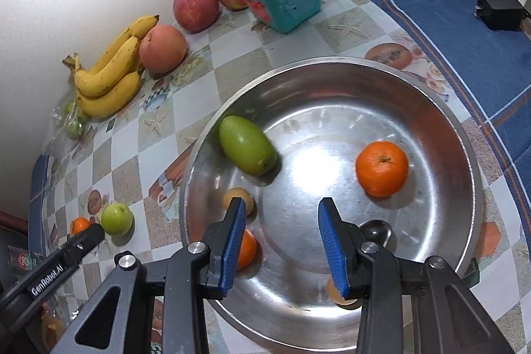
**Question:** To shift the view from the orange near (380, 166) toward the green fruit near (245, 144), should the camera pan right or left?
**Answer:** left

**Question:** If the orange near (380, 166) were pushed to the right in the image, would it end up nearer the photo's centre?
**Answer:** no

